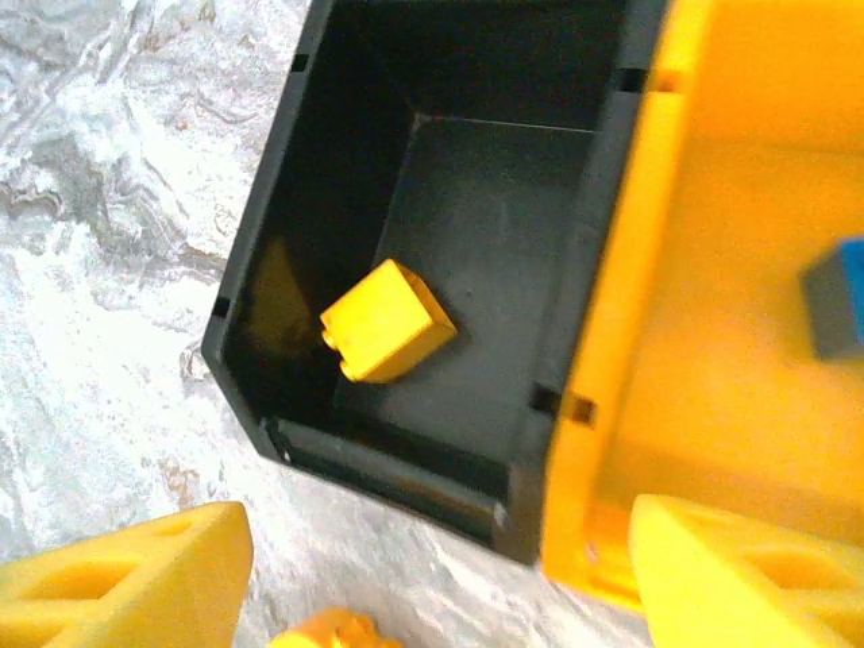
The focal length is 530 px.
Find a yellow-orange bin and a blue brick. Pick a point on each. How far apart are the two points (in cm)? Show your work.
Yellow-orange bin: at (716, 351), depth ≈ 18.9 cm
Blue brick: at (834, 304), depth ≈ 16.2 cm
Gap in the image plane ≈ 2.8 cm
Depth gap = 18.9 - 16.2 = 2.7 cm
Straight-line distance = √(gap in the image plane² + depth gap²) = √(2.8² + 2.7²) = 3.9 cm
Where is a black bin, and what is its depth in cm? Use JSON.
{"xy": [459, 203], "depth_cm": 23.7}
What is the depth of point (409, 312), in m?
0.20
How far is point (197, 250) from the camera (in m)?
0.29
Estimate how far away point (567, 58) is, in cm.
17.8
